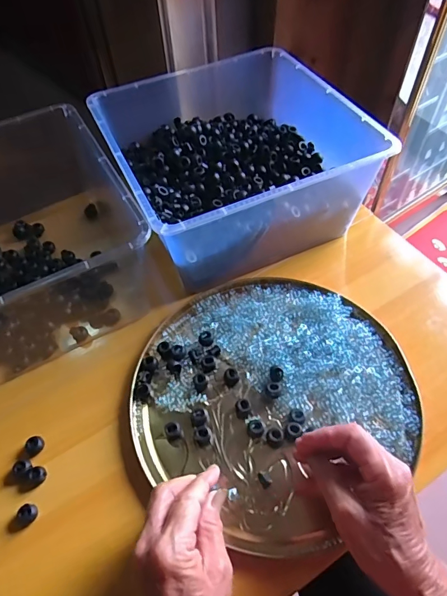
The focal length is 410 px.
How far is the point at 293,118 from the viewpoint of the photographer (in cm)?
63.3

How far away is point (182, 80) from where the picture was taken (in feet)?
2.08

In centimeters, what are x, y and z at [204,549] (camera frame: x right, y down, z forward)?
(-1.5, 19.2, 31.4)

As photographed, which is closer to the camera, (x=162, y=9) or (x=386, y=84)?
(x=162, y=9)

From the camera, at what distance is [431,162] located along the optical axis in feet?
3.44

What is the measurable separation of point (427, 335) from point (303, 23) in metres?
0.50

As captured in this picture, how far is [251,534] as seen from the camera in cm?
37.4

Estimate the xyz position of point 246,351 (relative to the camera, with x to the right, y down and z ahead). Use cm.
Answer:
(2.6, 6.1, 47.0)

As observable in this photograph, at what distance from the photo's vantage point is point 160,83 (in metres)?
0.62

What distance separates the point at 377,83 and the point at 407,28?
101 mm

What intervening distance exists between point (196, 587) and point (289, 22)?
0.70 m

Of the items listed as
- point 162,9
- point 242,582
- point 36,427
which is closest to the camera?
point 242,582

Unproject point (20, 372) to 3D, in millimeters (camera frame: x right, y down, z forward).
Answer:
(-232, 85, 471)

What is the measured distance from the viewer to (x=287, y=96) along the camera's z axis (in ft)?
2.07

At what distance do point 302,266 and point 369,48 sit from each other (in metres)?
0.43

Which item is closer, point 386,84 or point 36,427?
point 36,427

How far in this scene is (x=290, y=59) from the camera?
0.60m

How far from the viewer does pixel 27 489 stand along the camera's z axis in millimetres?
406

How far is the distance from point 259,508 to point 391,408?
168 millimetres

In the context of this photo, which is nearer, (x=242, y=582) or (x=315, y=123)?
(x=242, y=582)

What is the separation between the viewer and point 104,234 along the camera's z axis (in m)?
0.59

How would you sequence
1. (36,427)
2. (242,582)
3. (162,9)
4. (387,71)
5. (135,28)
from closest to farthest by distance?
(242,582)
(36,427)
(162,9)
(135,28)
(387,71)

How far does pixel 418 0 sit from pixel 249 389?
645 millimetres
